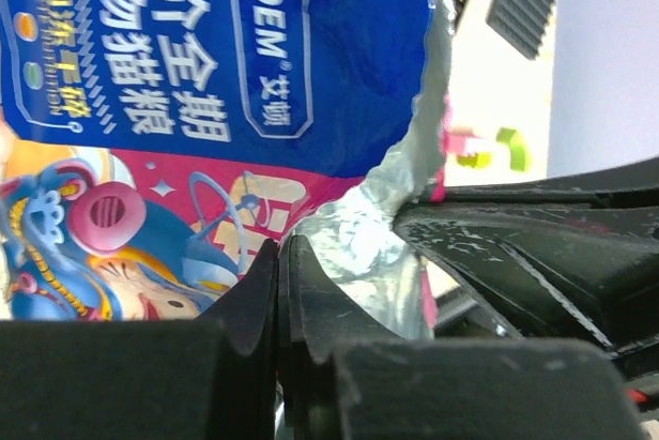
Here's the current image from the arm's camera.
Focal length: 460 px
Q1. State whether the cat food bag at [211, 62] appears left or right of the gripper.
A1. left

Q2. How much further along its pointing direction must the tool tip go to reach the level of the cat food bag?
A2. 5.2 centimeters

